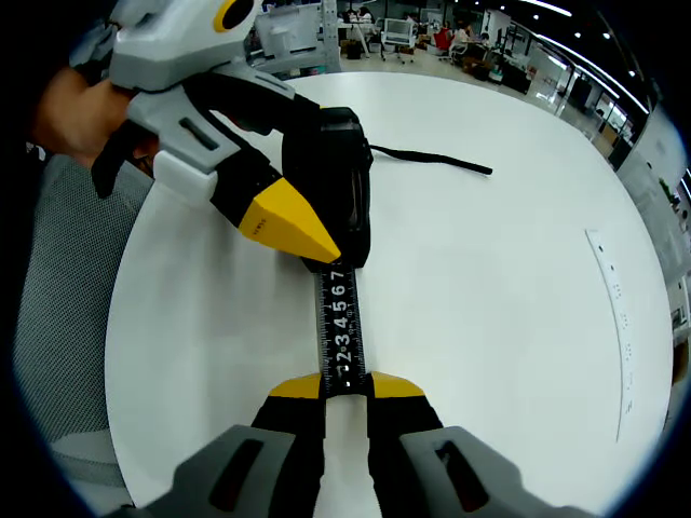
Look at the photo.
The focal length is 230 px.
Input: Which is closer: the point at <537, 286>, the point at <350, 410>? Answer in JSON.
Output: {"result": "point at <350, 410>"}
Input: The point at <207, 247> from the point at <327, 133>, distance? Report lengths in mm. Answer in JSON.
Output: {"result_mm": 139}
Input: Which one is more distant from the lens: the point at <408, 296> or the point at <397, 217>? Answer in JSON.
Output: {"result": "point at <397, 217>"}
